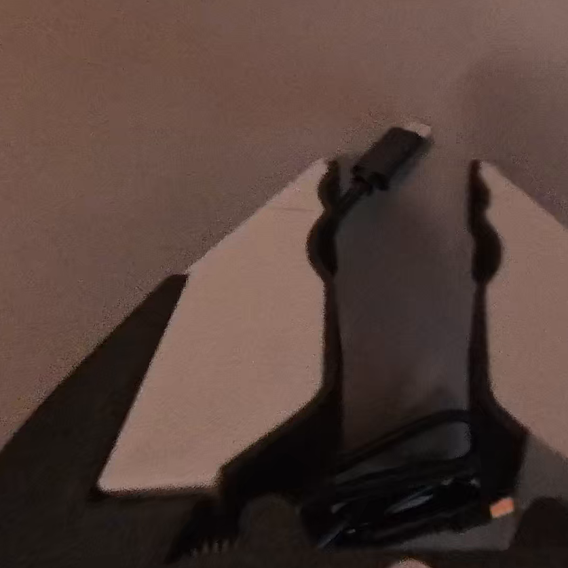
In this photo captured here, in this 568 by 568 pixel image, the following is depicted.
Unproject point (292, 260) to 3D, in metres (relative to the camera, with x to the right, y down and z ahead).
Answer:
(0.003, -0.005, 0.099)

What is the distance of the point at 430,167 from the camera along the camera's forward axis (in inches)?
6.53

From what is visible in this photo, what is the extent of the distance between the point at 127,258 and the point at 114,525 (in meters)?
0.096

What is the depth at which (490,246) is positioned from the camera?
97 mm

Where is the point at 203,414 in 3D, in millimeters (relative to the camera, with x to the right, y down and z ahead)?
(-9, 16, 77)

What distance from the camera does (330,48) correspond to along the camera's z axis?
0.491 ft

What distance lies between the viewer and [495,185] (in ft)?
0.365

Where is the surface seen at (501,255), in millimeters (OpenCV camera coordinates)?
(40, -5, 93)

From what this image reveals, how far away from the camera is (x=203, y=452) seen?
7.2cm

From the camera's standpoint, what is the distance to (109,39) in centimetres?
14.0

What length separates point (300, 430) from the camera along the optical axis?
0.239 ft

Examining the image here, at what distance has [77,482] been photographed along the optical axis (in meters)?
0.073

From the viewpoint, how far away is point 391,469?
0.181 m
